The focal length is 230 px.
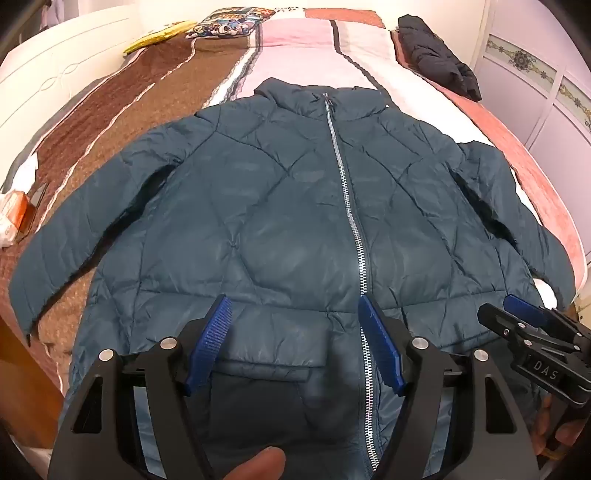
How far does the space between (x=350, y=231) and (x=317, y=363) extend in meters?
0.122

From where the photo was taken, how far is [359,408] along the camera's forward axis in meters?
0.135

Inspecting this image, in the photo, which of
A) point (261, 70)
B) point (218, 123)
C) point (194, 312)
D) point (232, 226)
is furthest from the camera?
point (261, 70)

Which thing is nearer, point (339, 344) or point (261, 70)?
point (339, 344)

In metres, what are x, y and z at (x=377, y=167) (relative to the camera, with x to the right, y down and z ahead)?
(0.108, -0.092, 0.265)

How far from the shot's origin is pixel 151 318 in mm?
160

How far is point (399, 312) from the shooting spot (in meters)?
0.177

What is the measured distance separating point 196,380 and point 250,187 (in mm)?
205

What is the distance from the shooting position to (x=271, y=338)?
0.529 feet

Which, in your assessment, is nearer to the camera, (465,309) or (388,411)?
(388,411)

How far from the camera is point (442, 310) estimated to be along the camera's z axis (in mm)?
174

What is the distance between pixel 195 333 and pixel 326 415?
0.414 feet

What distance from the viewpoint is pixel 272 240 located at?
0.660ft

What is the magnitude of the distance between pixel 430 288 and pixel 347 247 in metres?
0.092

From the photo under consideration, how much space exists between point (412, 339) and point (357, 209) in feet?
0.565

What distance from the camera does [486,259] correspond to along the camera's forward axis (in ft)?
0.649

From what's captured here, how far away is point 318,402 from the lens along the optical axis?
0.457 feet

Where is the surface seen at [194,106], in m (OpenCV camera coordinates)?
(-0.210, -0.288, 0.398)

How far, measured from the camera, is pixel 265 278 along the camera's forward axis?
0.185m

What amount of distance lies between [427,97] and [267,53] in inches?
24.71

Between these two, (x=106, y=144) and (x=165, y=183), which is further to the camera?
(x=106, y=144)

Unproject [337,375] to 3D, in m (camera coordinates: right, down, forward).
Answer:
(0.034, 0.102, 0.150)

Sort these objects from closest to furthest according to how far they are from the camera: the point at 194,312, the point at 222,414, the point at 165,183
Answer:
the point at 222,414
the point at 194,312
the point at 165,183
